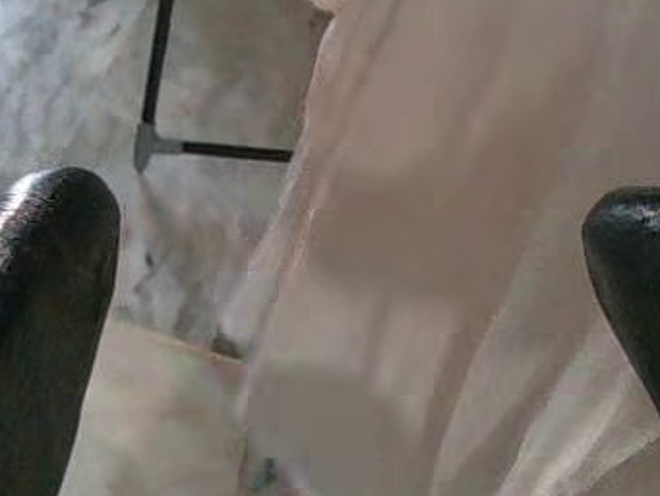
**The surface at 128,398 vs the surface at 271,119: is the first one farther from the camera?**
no

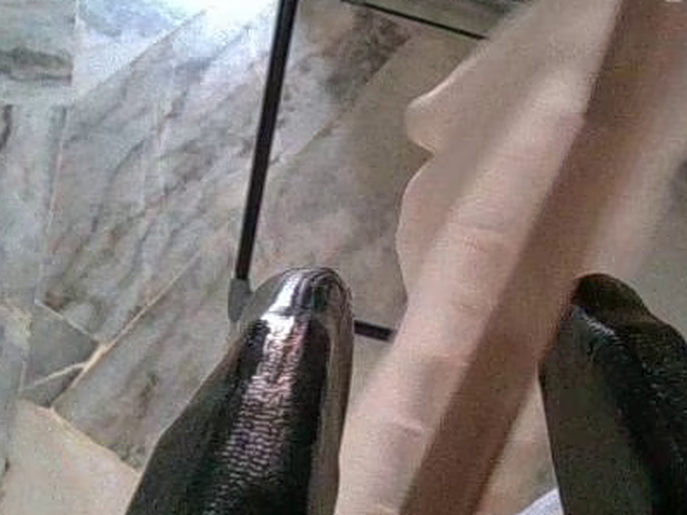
**The surface at 494,360 vs the surface at 325,144: is the first one farther from the camera?**
no

